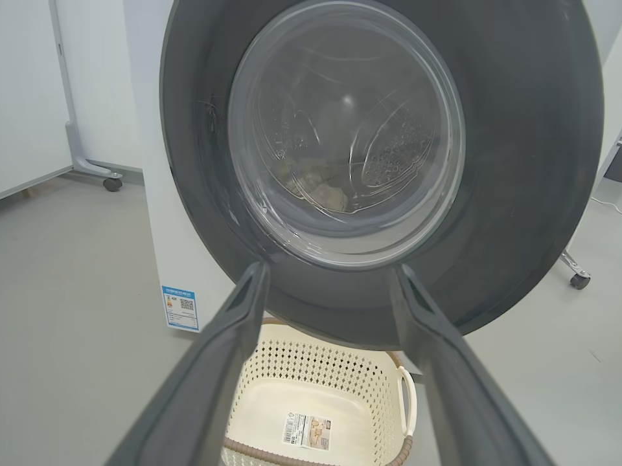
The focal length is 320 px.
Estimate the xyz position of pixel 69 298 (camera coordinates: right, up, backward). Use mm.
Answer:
(-570, -155, -762)

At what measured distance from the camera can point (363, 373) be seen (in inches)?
22.51

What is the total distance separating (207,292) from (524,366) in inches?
28.79

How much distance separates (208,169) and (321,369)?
411 mm

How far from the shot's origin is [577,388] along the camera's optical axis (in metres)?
0.666

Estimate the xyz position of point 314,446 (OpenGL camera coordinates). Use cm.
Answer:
(0.6, -35.2, -51.8)

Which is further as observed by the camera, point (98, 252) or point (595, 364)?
point (98, 252)

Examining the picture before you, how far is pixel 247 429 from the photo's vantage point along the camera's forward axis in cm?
53.4

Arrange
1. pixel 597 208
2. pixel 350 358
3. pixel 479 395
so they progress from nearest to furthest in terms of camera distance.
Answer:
pixel 479 395 → pixel 350 358 → pixel 597 208

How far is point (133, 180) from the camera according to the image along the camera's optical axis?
136.5 centimetres

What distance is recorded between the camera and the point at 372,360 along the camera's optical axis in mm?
551

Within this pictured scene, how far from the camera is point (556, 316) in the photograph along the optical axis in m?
0.876

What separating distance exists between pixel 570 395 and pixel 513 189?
0.690 metres

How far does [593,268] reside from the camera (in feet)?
3.799

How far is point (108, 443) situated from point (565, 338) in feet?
3.447

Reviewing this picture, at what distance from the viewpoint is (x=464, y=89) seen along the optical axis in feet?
0.826

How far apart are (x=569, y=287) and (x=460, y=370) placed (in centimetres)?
129.0

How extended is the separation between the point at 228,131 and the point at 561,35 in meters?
0.375

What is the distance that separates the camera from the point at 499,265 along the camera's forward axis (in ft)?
0.896

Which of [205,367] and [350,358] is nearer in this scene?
[205,367]

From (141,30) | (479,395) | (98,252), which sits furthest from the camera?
(98,252)

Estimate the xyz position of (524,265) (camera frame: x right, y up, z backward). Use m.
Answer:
(0.183, -0.029, -0.259)

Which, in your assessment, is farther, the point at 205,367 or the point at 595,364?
the point at 595,364
